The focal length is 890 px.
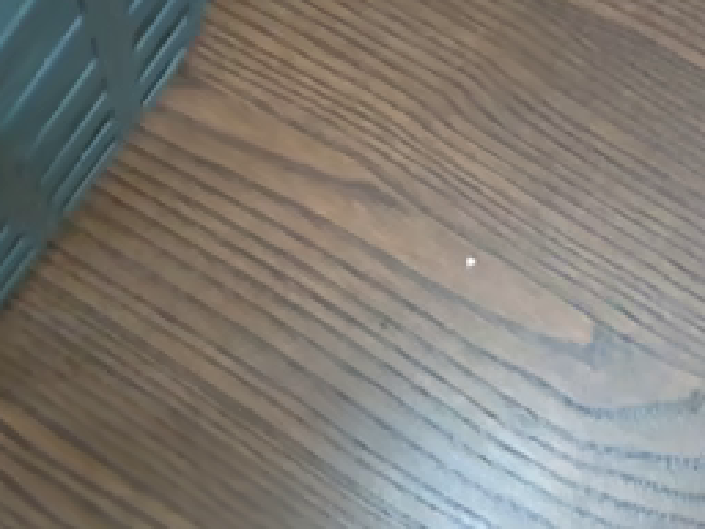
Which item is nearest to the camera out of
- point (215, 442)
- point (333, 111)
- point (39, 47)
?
point (39, 47)

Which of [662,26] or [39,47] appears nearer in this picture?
[39,47]

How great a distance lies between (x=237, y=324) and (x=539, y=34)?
0.443ft

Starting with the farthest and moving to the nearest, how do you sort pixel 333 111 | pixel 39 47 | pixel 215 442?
pixel 333 111 → pixel 215 442 → pixel 39 47

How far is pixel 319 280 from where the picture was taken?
288mm

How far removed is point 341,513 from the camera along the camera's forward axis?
27.7 cm

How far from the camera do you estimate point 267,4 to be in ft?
0.987

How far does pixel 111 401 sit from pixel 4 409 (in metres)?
0.035

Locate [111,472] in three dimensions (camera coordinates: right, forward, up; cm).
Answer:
(-7.6, 27.0, -6.6)

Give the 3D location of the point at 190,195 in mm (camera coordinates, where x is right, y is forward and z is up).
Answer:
(-53, 287, 22)

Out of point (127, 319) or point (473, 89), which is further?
point (473, 89)

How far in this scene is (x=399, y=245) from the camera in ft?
0.960

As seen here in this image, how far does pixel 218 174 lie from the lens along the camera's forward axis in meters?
0.290

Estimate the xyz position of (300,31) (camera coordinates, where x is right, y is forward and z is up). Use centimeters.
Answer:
(-1.8, 30.0, 7.5)

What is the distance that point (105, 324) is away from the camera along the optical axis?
0.278 meters

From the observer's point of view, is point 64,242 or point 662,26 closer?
point 64,242

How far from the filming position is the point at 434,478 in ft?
0.924

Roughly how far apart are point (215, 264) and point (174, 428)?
5.4 cm

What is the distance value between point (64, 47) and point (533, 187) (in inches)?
6.67

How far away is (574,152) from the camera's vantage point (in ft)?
0.997

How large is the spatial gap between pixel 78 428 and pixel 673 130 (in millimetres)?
212

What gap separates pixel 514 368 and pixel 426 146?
7.6 centimetres

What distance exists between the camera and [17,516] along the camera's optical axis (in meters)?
0.264
